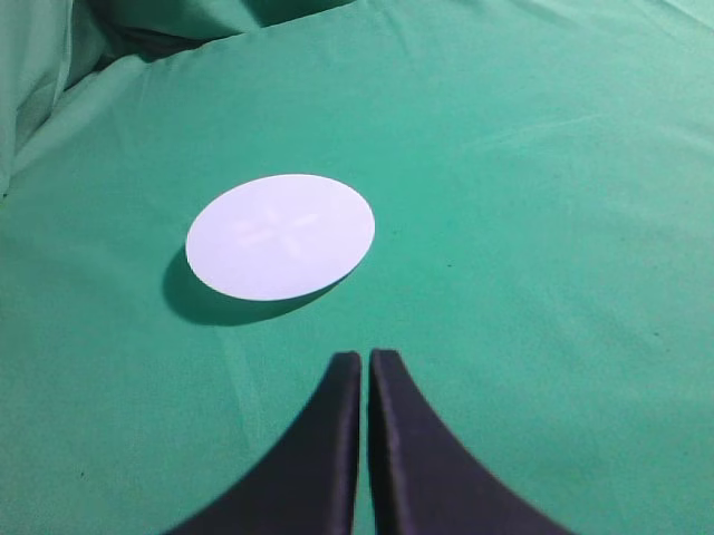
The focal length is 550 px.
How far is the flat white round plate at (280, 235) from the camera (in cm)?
35.1
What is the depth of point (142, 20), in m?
0.64
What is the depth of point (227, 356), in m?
0.29
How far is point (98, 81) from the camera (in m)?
0.61
